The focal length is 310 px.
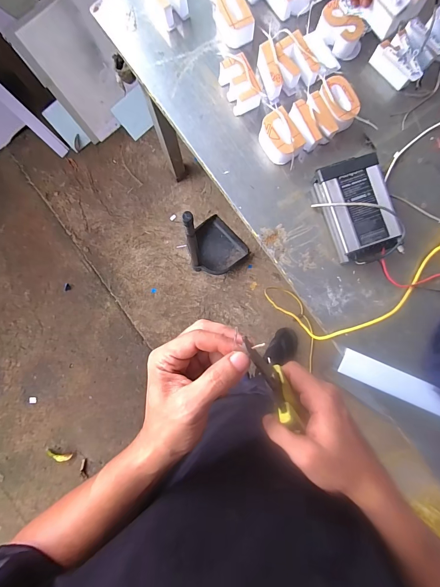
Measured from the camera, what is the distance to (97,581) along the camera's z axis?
8.16 inches

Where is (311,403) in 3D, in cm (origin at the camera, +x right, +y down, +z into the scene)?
(8.6, 10.3, 29.1)

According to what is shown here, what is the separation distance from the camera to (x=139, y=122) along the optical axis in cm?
137.6

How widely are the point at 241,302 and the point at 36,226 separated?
98.5 cm

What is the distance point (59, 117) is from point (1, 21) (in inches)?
12.74

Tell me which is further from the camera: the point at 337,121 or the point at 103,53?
the point at 103,53

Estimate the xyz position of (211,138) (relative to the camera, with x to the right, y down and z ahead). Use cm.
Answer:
(-1.7, -31.0, 62.3)

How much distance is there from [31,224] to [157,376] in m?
1.437

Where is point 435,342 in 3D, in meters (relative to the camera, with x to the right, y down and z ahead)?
(0.415, 0.095, 0.596)

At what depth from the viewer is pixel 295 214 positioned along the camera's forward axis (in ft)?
2.018

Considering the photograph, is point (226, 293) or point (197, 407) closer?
point (197, 407)

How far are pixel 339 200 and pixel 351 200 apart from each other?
0.023 meters

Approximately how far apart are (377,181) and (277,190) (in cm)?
18.3

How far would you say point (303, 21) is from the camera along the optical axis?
24.63 inches

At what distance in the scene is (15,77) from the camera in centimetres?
119.3

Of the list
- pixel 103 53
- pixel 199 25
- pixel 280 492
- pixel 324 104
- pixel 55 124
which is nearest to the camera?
pixel 280 492

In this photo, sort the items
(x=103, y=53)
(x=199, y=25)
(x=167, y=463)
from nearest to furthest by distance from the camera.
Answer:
(x=167, y=463), (x=199, y=25), (x=103, y=53)

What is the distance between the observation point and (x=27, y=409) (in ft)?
4.521

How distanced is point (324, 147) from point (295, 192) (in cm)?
12.3

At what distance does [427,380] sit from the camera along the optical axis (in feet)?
1.963

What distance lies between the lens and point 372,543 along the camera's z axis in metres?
0.267

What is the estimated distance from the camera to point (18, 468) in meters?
1.383

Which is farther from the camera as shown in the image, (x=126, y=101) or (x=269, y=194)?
(x=126, y=101)
